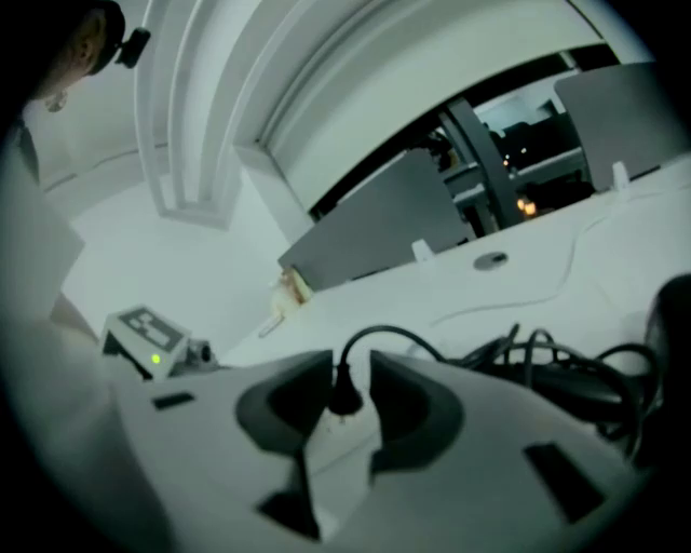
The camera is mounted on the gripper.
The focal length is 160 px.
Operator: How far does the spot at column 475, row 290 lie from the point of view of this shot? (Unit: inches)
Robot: 8.4 inches
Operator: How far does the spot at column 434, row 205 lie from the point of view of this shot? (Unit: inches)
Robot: 13.1 inches
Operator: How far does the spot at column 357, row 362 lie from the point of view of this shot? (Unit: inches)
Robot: 9.0 inches
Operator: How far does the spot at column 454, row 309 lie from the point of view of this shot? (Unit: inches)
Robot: 8.3 inches
